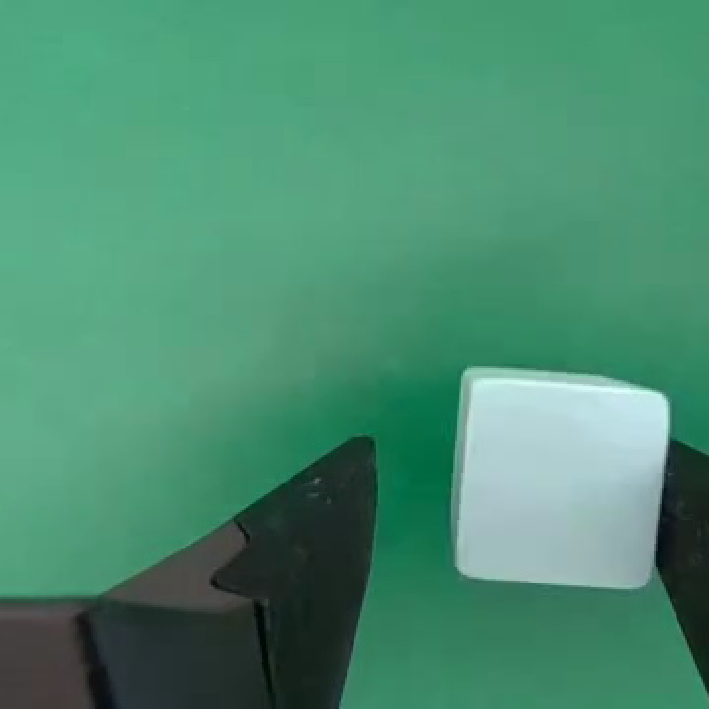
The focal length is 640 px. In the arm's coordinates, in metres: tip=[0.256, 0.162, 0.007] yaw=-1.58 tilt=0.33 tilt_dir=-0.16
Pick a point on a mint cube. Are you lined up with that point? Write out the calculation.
Mint cube: at (562, 481)
Going straight down, the gripper lands at: (505, 472)
Gap right in the image ≈ 0.006 m
Gap up in the image ≈ 0.001 m
Image right, in the arm's axes = (cos(yaw), sin(yaw)) = (cos(-1.58), sin(-1.58)) = (-0.009, -1.000)
Image up, in the arm's axes = (-sin(yaw), cos(yaw)) = (1.000, -0.009)
Move = gap right × image right + gap up × image up = 0.006 × (-0.009, -1.000) + 0.001 × (1.000, -0.009) = (0.001, -0.006) m
New position = tip + move = (0.256, 0.162) + (0.001, -0.006) = (0.257, 0.156) m
Distance to move = √(0.001² + (-0.006)²) = 0.006 m
Lined up (within 0.02 m)? 0.006 < 0.02, so yes
